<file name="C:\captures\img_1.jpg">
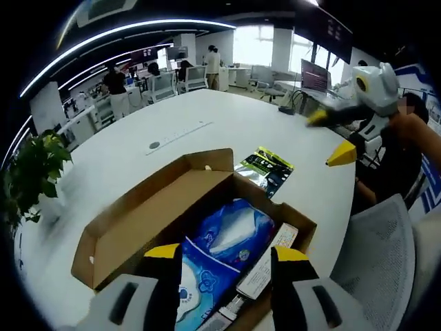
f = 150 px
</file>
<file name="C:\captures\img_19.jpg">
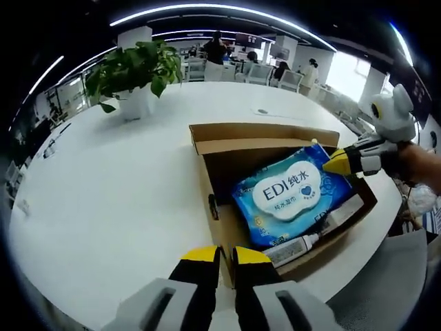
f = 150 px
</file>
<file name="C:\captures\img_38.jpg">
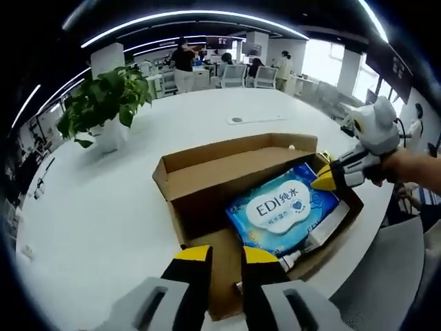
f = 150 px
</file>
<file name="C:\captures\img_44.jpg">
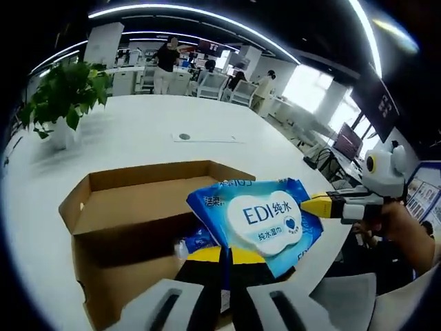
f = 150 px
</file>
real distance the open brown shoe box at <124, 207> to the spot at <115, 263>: 104 mm
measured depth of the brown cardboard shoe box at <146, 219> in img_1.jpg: 203 mm
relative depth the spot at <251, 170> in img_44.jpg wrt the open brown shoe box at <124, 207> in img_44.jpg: 295 mm
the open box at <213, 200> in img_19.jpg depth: 142 mm
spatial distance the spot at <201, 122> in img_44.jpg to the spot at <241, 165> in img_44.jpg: 295 mm
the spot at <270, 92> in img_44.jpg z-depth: 3307 mm
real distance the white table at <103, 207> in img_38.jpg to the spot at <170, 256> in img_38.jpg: 218 mm
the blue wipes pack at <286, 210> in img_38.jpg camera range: 201 mm
